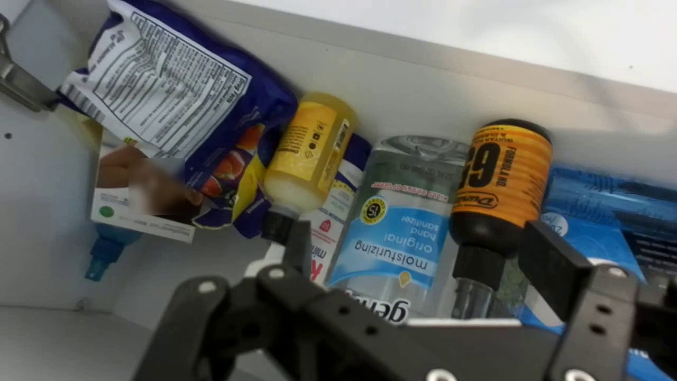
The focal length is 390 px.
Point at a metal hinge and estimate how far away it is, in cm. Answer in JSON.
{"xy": [24, 89], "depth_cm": 27.0}
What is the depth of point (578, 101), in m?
0.204
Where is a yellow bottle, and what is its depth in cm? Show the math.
Position in the image: (316, 136)
Endpoints: (272, 240), (333, 96)
Size in the image = √((333 − 272)² + (240 − 96)²) = 156 px
True size ≈ 11.2 cm
Distance from the camera = focal length × true size ÷ size in the image = 390 × 11.2 ÷ 156 = 28.0 cm
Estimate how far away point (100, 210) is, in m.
0.377
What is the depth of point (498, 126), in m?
0.238
